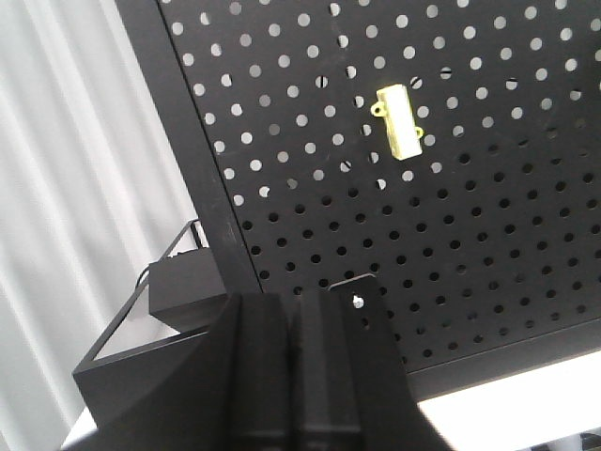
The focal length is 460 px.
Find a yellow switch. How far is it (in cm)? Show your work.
Position in the image: (392, 107)
Edges: (384, 88), (411, 156)
Apparent size = √((411 − 384)² + (156 − 88)²) = 73 px
Real size ≈ 3.7 cm
Distance from the camera = focal length × real size / apparent size = 460 × 3.7 / 73 = 23.3 cm
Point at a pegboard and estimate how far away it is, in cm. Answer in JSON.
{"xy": [474, 232], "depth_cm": 27.0}
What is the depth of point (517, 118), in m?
0.254
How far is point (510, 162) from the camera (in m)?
0.260
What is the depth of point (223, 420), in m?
0.065
